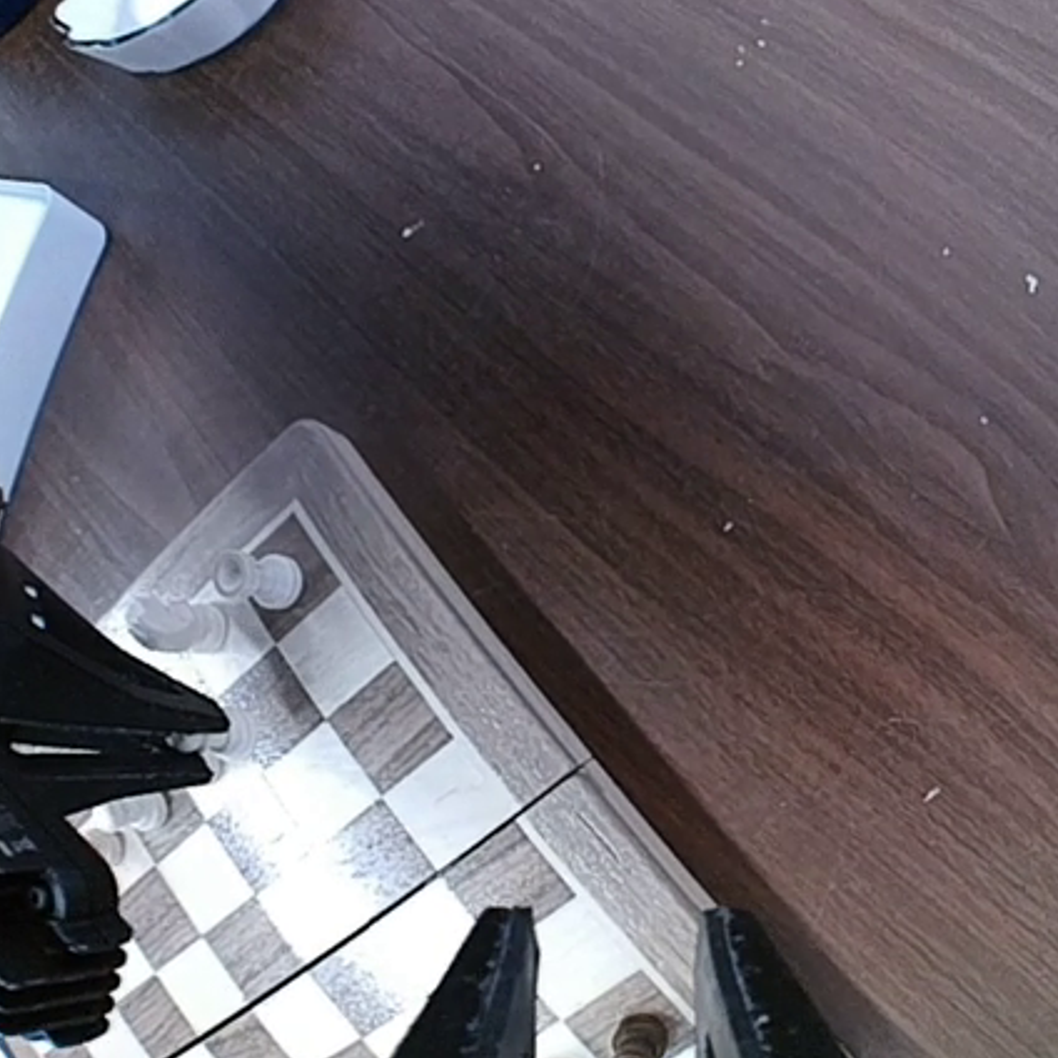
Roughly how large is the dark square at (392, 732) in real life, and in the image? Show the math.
Physical span ~ 2.7 cm
Edge pixels: (362, 692), (416, 764)
Span in pixels = sqrt((416 - 362)**2 + (764 - 692)**2) = 90 px
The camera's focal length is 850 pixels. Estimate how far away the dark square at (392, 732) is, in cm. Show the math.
Distance = focal length * physical span / span in pixels = 850 * 2.7 / 90 = 25.5 cm
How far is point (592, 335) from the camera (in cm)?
28.1
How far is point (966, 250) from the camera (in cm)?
26.6
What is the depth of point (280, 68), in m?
0.328
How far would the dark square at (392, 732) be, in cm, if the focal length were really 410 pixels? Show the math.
Distance = focal length * physical span / span in pixels = 410 * 2.7 / 90 = 12.3 cm
